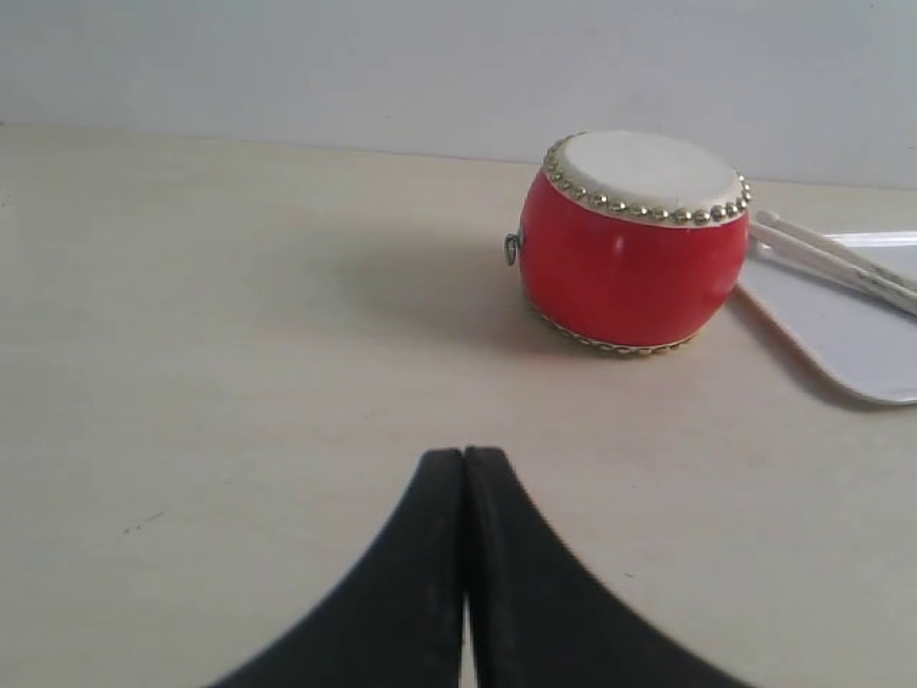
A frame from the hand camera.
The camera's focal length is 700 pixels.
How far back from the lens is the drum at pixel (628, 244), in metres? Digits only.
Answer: 0.384
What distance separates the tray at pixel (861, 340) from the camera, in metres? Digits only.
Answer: 0.473
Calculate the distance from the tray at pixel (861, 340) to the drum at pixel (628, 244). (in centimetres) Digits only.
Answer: 20.5
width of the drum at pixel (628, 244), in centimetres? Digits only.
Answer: 13.3
